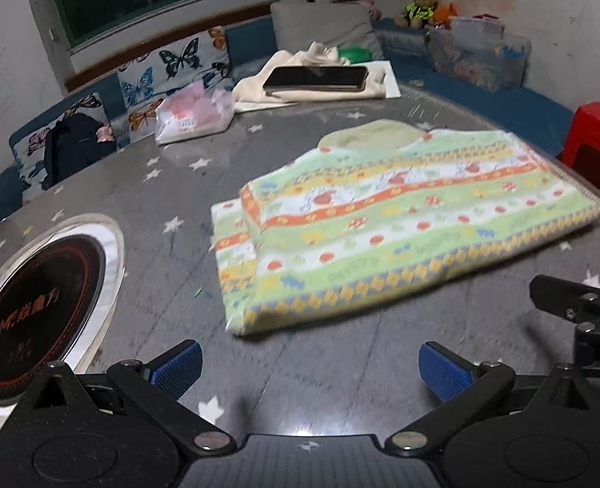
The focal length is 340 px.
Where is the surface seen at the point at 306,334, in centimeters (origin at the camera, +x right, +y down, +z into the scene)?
(0.4, 5.6, 20.5)

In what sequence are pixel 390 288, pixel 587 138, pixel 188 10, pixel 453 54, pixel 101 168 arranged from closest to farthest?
pixel 390 288, pixel 101 168, pixel 587 138, pixel 453 54, pixel 188 10

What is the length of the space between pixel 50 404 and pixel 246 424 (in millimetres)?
121

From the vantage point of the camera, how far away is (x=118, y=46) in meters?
1.813

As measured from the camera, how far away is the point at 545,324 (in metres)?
0.169

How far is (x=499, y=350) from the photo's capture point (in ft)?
0.549

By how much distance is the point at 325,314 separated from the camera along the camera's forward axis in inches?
7.80

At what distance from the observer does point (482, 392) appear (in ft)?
0.238

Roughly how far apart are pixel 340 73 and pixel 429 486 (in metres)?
0.553

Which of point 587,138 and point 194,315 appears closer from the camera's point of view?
point 194,315

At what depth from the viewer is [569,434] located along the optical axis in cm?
4.5

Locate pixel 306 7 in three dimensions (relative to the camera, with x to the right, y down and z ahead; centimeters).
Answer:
(2.4, -134.7, 157.4)

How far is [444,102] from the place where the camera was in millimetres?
428

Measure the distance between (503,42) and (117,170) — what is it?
146.9cm

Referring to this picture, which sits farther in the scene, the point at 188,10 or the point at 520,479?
the point at 188,10

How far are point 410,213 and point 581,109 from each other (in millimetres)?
1064

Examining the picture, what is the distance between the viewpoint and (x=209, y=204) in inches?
13.12

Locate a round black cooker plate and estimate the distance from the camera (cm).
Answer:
(37, 306), 28.4 cm
